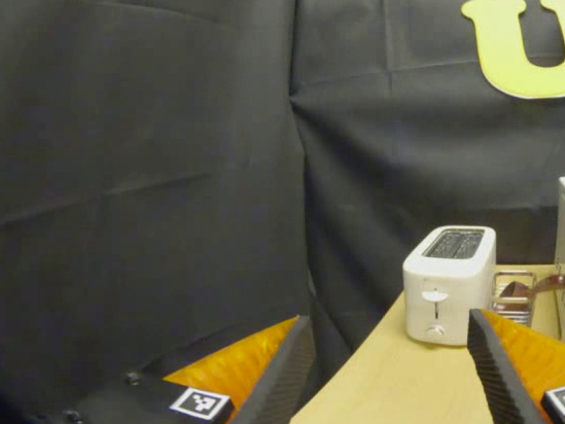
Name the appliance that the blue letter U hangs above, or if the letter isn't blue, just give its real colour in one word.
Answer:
Yellow
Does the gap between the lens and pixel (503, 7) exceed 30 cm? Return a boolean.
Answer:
True
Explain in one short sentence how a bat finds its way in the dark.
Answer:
Most bats make high-pitched calls and listen for the echoes.
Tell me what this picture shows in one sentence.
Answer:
A gripper with orange and black fingers faces a light wooden surface holding a white toaster and a wire rack, with black fabric and a yellow letter behind.
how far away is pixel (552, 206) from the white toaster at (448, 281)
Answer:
Approximately 43.4 cm
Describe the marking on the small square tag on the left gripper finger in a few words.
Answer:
Black-and-white fiducial marker pattern
